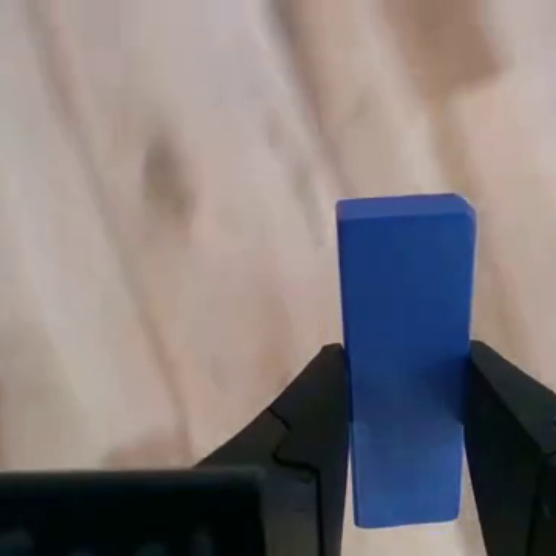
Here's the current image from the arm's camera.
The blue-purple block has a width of 2.3 cm.
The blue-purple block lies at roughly 9.3 cm from the camera.
